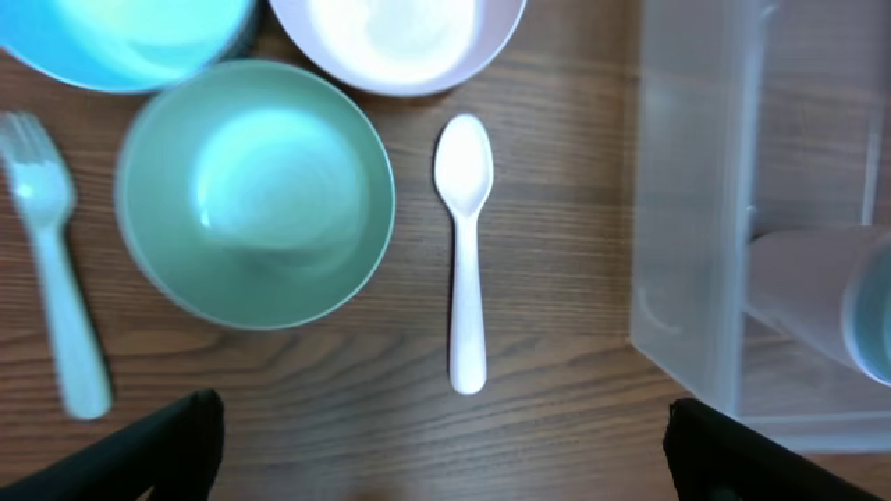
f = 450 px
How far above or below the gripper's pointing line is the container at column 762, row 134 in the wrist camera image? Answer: up: 1.5 centimeters
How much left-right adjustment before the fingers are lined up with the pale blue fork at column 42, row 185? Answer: left: 20.1 centimeters
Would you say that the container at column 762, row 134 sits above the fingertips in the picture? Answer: yes
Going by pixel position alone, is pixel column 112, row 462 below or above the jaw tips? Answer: below
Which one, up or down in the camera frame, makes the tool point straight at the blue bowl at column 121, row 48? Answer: up
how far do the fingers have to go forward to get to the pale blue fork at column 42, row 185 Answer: approx. 14.3 centimeters
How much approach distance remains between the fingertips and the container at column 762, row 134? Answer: approx. 21.3 centimeters
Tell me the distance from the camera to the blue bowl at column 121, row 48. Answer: approx. 22.8 centimeters
